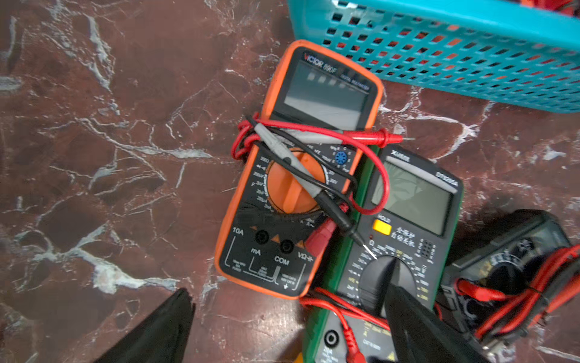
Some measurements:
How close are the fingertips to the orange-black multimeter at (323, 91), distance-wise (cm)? ~12.4 cm.
